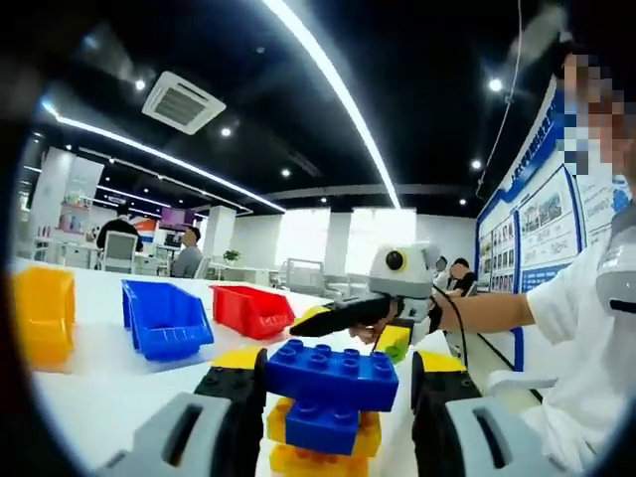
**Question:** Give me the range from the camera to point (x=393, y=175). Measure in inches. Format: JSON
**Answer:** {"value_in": 146.2}

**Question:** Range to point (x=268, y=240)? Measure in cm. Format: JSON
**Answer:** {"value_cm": 564.3}

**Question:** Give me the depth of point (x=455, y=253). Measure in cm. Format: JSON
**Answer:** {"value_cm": 432.0}

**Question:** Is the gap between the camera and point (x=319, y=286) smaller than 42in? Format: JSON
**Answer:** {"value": false}

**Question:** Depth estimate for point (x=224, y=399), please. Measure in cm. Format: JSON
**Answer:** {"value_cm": 5.4}

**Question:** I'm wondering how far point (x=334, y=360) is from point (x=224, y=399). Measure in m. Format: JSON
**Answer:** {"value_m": 0.061}

